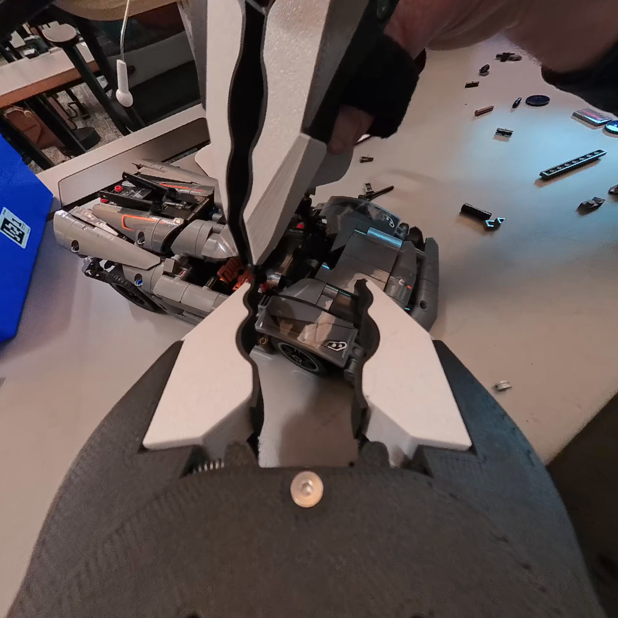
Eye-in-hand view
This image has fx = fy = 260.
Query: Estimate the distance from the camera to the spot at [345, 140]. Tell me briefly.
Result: Somewhere near 10.6 centimetres.
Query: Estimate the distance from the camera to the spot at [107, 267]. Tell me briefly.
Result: Somewhere near 20.3 centimetres.
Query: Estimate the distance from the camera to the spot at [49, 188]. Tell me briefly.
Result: Somewhere near 40.0 centimetres.
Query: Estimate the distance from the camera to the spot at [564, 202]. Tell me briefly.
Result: Somewhere near 22.4 centimetres.
